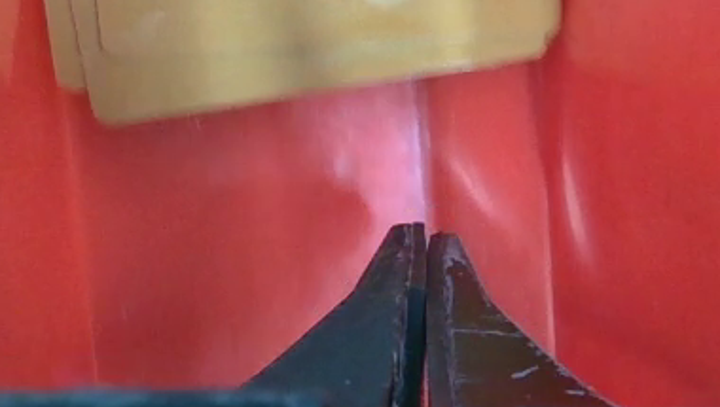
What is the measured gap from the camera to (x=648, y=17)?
0.437 feet

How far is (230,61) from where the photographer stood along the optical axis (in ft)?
0.474

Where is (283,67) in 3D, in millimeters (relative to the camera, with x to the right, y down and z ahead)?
(-13, -25, 147)

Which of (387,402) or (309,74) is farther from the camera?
(309,74)

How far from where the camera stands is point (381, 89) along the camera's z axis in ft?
0.555

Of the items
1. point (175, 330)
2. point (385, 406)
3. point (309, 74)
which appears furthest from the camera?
point (175, 330)

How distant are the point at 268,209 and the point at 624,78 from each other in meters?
0.075

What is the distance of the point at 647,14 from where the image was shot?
133 mm

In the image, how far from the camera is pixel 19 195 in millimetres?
124

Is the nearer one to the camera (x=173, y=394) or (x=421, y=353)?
(x=173, y=394)

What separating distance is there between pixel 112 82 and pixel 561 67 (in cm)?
8.7

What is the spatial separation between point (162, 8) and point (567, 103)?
0.081m

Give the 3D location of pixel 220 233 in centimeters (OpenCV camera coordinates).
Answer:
(-2.7, 0.6, 16.7)

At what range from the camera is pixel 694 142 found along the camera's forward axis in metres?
0.125

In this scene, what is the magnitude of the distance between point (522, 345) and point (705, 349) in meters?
0.054

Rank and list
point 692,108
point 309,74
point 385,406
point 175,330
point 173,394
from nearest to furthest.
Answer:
1. point 173,394
2. point 385,406
3. point 692,108
4. point 309,74
5. point 175,330

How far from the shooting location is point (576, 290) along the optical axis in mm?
170

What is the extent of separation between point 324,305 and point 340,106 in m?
0.042

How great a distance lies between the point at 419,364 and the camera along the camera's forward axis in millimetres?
93

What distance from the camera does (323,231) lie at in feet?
0.564

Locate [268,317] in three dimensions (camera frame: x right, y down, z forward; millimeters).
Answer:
(-18, 23, 172)

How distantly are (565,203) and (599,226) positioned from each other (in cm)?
1.3
